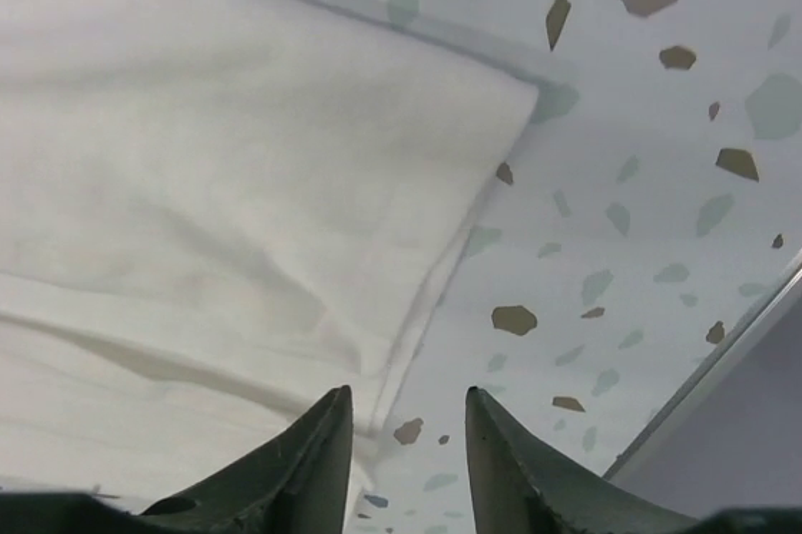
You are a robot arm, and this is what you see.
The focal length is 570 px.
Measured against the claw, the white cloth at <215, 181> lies left.
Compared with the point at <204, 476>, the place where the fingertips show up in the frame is higher.
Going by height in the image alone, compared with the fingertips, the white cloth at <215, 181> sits higher.
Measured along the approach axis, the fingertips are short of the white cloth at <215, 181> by 6.8 centimeters.
